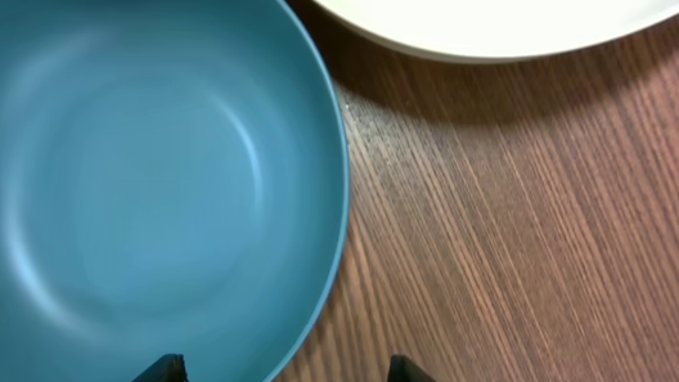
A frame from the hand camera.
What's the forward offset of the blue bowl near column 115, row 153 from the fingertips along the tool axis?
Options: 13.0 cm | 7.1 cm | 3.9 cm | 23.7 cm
13.0 cm
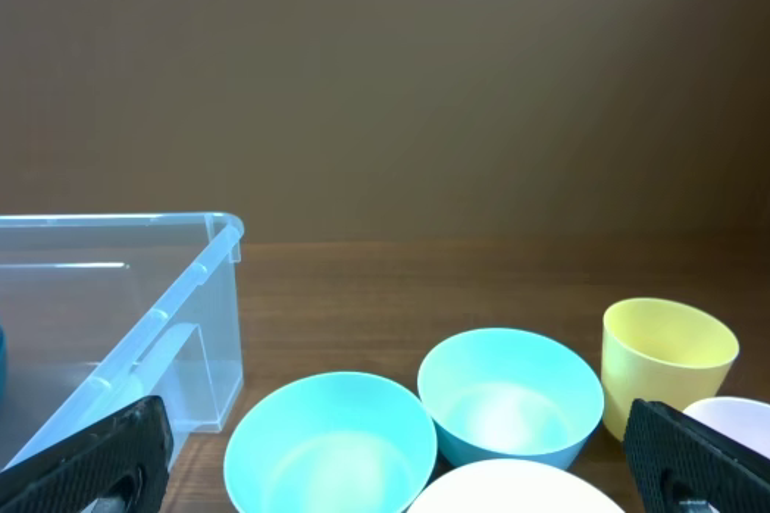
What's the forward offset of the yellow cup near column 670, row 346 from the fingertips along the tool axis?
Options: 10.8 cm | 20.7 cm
20.7 cm
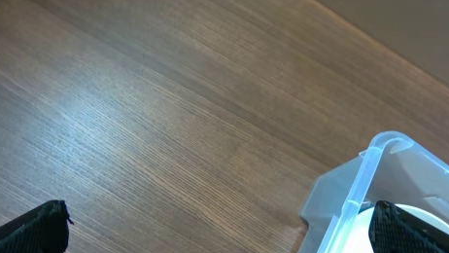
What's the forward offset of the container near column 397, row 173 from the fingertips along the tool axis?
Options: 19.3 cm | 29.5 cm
19.3 cm
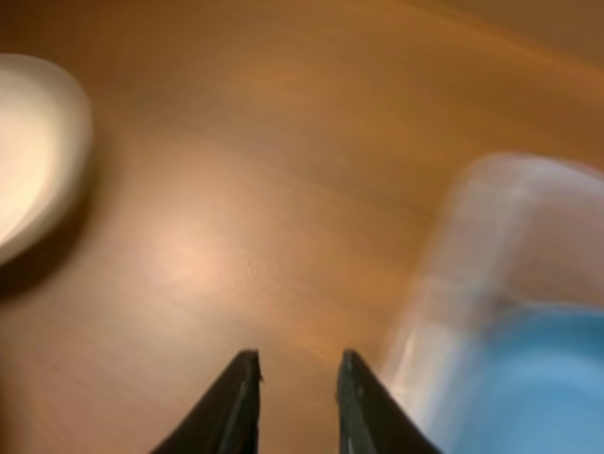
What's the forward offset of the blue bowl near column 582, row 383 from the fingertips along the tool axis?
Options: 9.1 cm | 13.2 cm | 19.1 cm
13.2 cm
